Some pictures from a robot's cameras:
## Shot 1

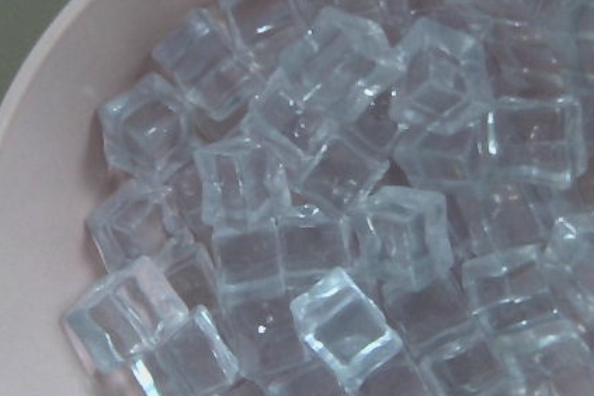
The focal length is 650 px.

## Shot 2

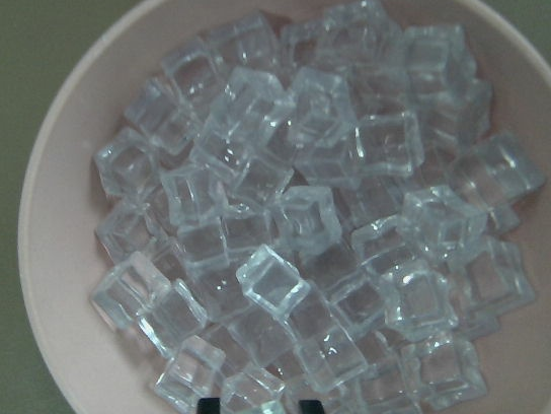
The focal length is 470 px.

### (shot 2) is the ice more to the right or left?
left

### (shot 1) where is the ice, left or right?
left

